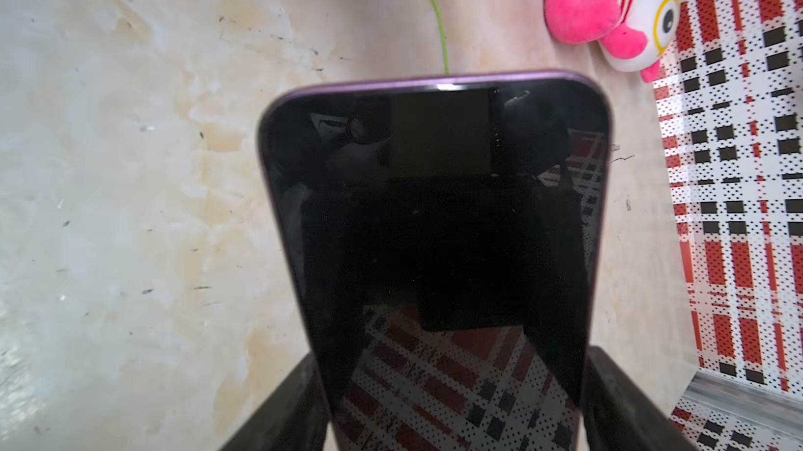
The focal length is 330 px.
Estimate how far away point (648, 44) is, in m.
0.372
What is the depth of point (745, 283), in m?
0.517
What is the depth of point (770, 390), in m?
0.512
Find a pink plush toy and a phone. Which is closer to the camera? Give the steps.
Pink plush toy: pixel (613, 1), depth ≈ 30.6 cm
Phone: pixel (436, 182), depth ≈ 7.5 cm
Comparison: 7.5 < 30.6
Closer: phone
